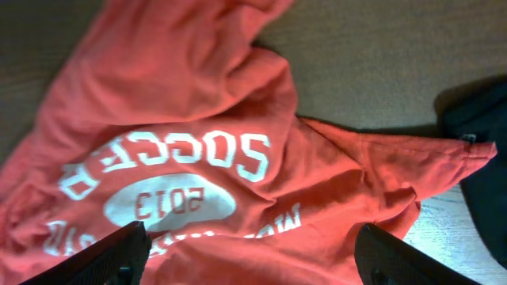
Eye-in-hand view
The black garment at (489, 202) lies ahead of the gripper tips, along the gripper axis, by 126 millimetres.
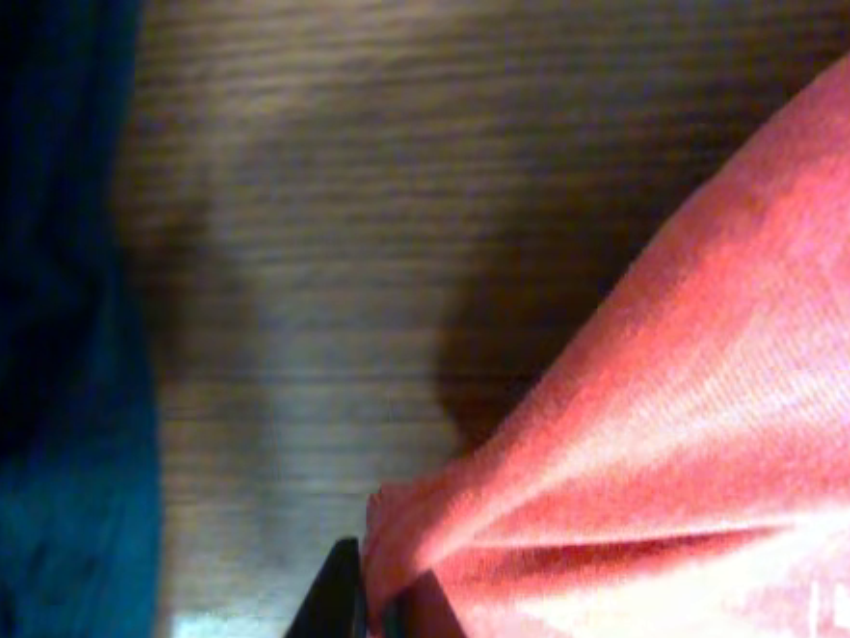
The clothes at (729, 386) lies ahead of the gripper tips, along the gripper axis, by 11 millimetres.
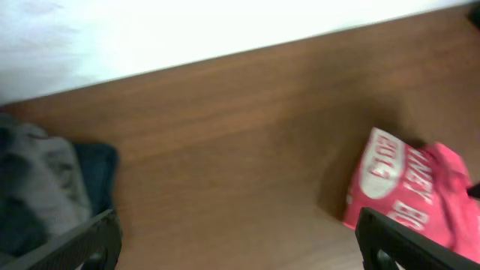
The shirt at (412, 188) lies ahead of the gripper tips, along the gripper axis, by 224 millimetres.
